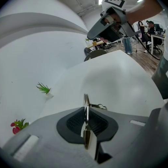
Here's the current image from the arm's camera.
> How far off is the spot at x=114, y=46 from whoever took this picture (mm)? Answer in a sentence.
From the viewpoint of this photo, the spot at x=114, y=46 is 2282 mm away.
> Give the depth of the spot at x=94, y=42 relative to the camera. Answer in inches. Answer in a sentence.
Seen from the camera, the spot at x=94, y=42 lies at a depth of 49.7 in.
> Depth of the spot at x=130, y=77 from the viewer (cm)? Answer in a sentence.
The spot at x=130, y=77 appears at a camera distance of 14.7 cm.
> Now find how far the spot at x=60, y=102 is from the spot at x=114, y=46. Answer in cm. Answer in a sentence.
The distance of the spot at x=114, y=46 from the spot at x=60, y=102 is about 371.6 cm.
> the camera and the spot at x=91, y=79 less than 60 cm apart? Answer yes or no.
Yes
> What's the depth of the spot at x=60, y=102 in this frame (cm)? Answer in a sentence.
Along the camera's viewing axis, the spot at x=60, y=102 is 24.6 cm out.
